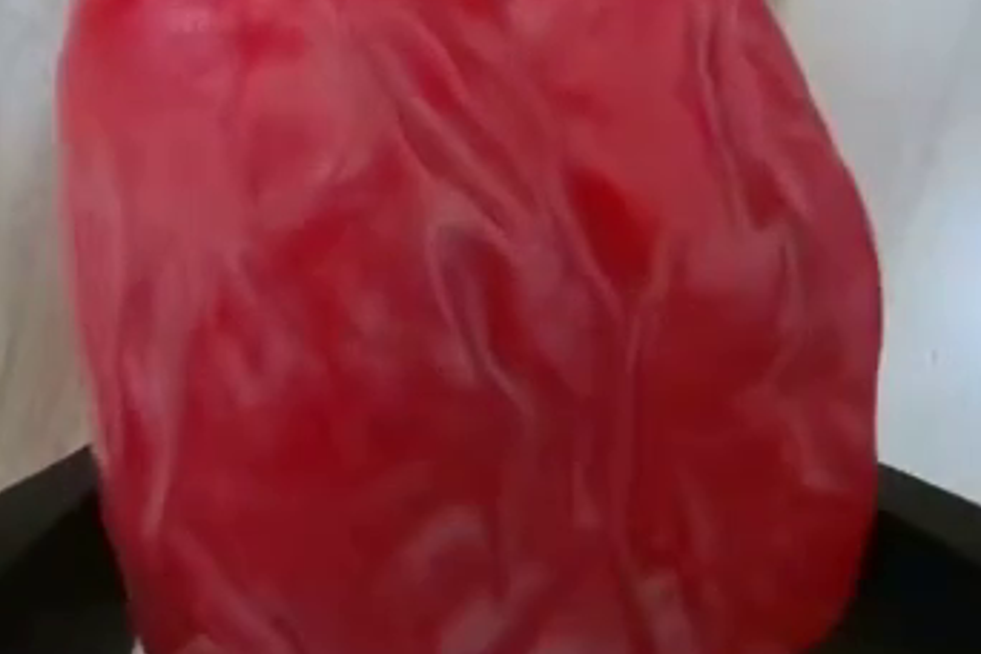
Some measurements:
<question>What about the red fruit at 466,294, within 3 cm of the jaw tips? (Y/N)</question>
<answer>N</answer>
